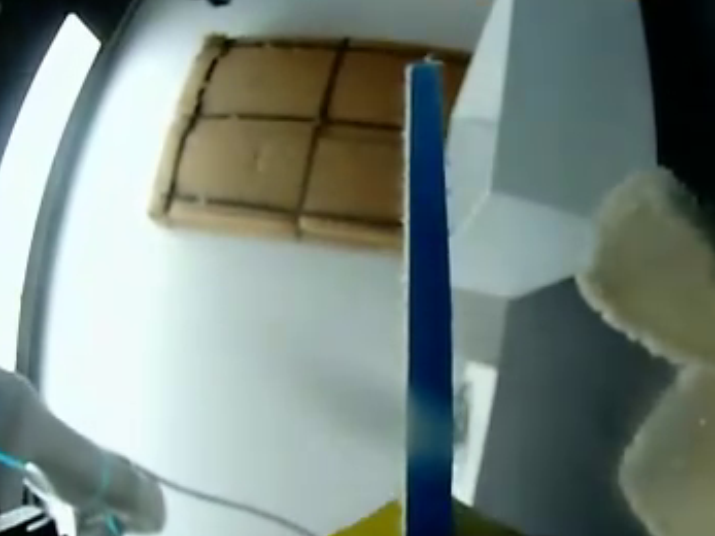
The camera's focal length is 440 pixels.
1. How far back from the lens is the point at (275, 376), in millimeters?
About 1524 millimeters.
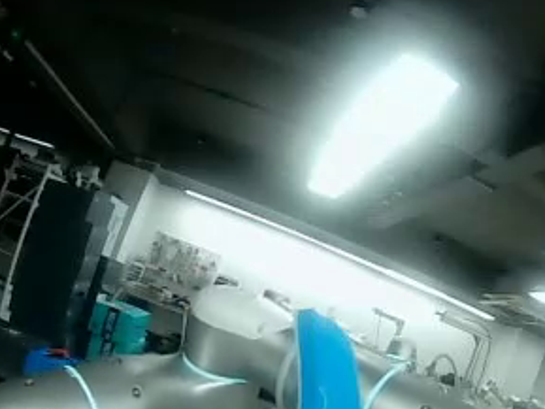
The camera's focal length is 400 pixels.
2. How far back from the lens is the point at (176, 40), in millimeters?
About 3177 millimeters.
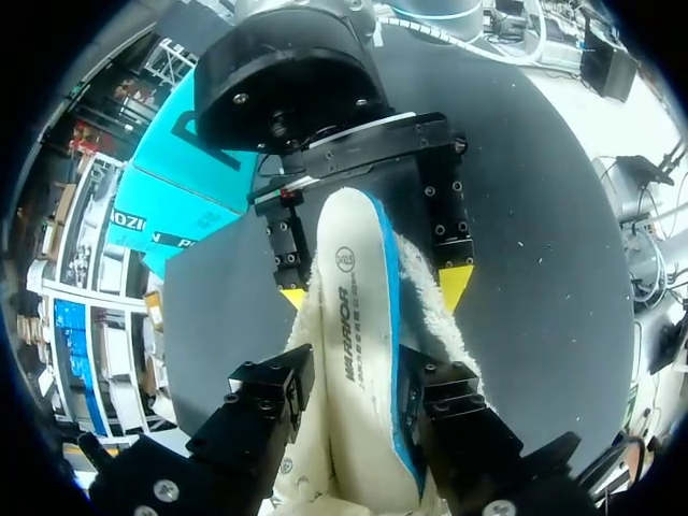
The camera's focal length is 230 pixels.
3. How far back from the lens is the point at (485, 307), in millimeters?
About 130 millimeters.
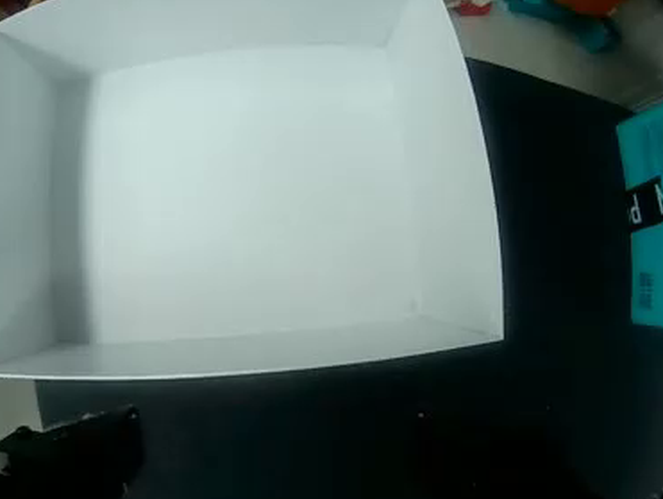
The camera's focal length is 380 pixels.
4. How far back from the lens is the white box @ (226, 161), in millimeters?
About 339 millimeters.
